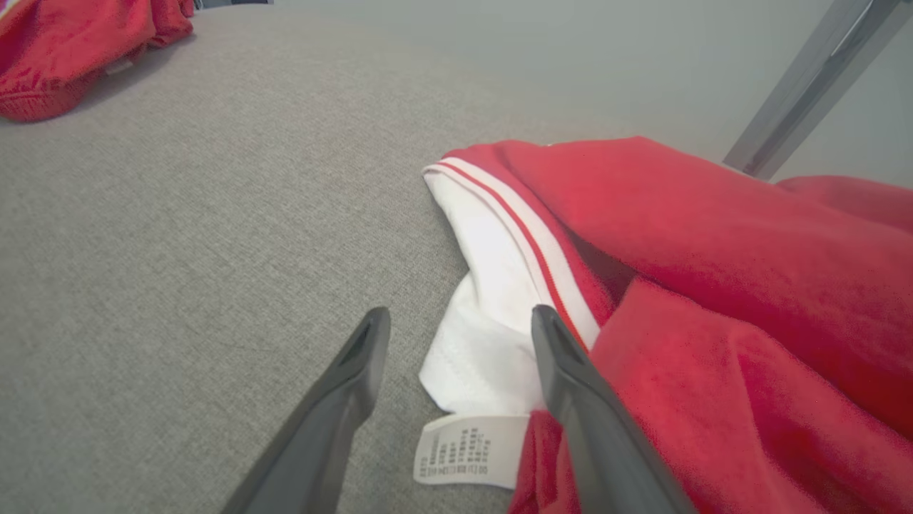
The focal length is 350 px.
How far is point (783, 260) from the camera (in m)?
0.085
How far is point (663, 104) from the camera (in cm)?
49.5
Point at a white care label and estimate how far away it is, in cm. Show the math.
Position in the image: (463, 450)
Endpoints: (469, 483), (472, 416)
Apparent size = √((472 - 469)² + (483 - 416)²) = 67 px
Physical size ≈ 2.0 cm
Depth = focal length × physical size / apparent size = 350 × 2.0 / 67 = 10.4 cm
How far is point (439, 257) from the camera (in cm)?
16.2
